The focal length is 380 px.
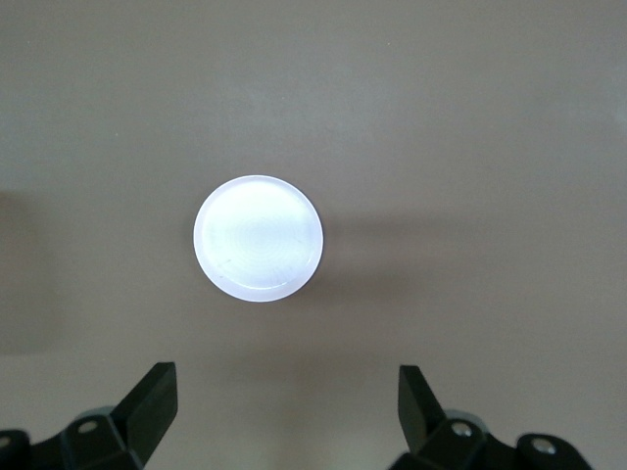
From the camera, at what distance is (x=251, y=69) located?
1.678ft

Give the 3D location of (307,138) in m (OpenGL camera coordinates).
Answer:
(-0.012, 0.136, -0.527)

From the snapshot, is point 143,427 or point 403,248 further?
point 403,248

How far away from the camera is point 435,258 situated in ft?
1.821

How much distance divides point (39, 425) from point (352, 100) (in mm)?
708

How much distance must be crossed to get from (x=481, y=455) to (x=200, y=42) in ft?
1.817

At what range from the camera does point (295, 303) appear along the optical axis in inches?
22.47

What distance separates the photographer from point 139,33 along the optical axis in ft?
1.653

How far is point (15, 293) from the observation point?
1.876 ft

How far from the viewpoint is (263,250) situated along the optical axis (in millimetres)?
553

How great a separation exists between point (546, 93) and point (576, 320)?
336mm

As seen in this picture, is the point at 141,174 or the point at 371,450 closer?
the point at 141,174

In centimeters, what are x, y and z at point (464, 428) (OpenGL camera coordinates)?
(4.1, -5.3, -10.4)

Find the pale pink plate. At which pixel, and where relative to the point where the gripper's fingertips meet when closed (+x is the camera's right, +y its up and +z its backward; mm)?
(258, 239), offset (-73, 56, -387)

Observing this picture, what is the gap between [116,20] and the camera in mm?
501

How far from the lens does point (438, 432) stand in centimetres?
10.5

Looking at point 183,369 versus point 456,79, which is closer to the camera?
point 456,79

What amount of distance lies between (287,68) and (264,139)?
0.100 metres
